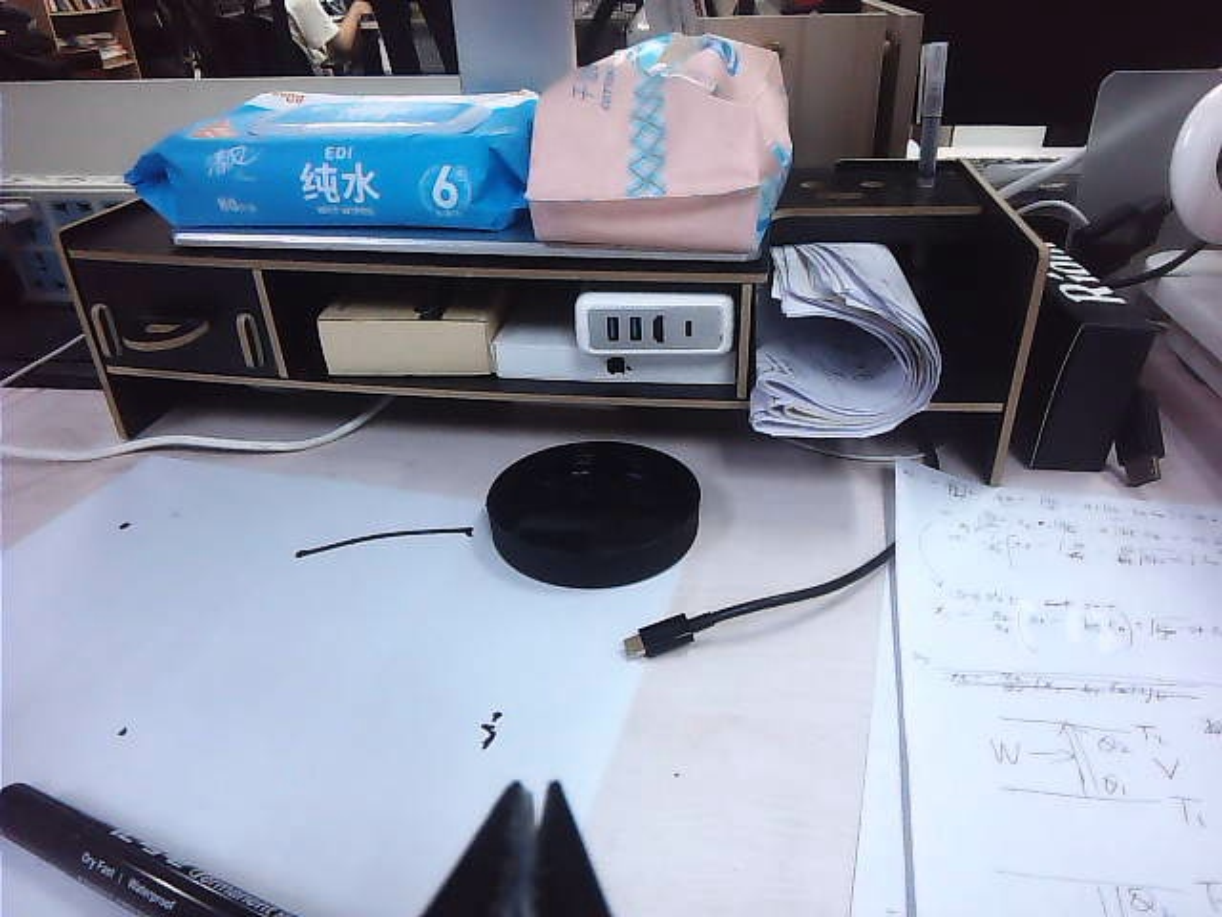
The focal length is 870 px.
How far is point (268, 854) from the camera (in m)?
0.26
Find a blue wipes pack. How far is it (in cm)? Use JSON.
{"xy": [291, 157], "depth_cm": 42.0}
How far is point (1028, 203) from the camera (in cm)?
64.6
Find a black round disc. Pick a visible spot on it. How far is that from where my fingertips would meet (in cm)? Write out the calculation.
Where the fingertips would meet: at (540, 794), depth ≈ 9.6 cm
Black round disc: at (583, 514), depth ≈ 39.8 cm
Ahead = object depth - fingertip depth = 39.8 - 9.6 = 30.2 cm
Right of the fingertips ≈ -0.9 cm
Down from the fingertips ≈ -1.0 cm
Straight-line distance = √(ahead² + right² + down²) = √(30.2² + (-0.9)² + (-1.0)²) = 30.2 cm
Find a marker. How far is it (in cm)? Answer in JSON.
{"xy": [104, 858], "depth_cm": 24.8}
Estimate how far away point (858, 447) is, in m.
0.47
